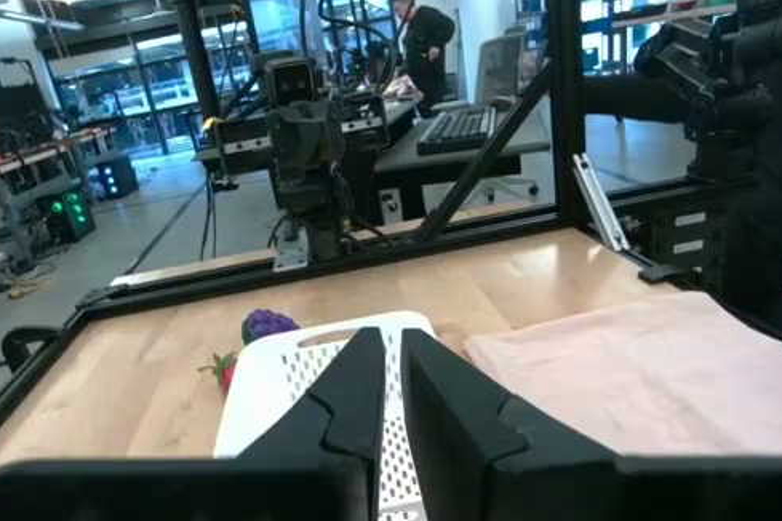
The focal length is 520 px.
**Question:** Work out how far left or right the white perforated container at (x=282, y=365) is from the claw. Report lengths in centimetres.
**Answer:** The lateral shift required before the jaws line up with the white perforated container at (x=282, y=365) is 6.4 centimeters left.

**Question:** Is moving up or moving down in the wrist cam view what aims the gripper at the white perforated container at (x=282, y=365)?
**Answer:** For the jaws to point directly at the white perforated container at (x=282, y=365), the camera frame direction is down.

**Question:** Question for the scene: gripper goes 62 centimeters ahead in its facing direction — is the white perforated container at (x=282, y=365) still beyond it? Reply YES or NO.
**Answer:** NO

